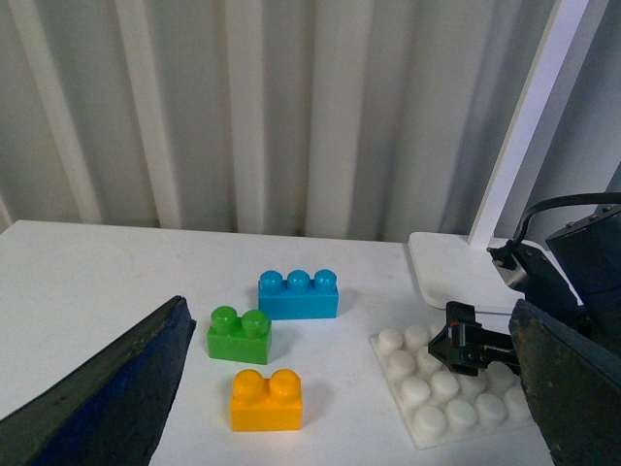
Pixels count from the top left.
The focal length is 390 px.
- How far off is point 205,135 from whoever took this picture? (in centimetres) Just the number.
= 62.8
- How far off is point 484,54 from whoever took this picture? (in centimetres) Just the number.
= 54.4
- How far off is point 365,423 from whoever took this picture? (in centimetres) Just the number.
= 37.3
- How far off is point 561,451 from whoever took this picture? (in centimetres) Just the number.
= 8.1
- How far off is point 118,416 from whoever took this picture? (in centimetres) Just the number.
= 7.0
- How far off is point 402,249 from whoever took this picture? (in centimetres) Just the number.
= 64.4
